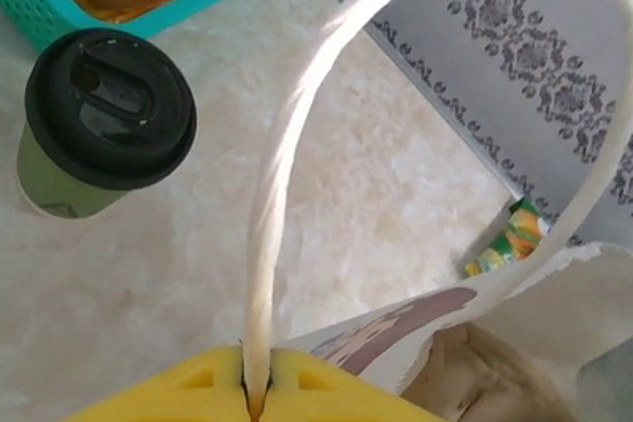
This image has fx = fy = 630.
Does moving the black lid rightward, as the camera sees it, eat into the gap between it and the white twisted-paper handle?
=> Yes.
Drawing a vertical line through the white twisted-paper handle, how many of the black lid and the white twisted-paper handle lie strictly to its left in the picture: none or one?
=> One.
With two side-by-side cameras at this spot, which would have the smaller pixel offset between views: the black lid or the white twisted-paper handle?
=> The black lid.
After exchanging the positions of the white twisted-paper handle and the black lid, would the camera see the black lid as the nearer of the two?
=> Yes.
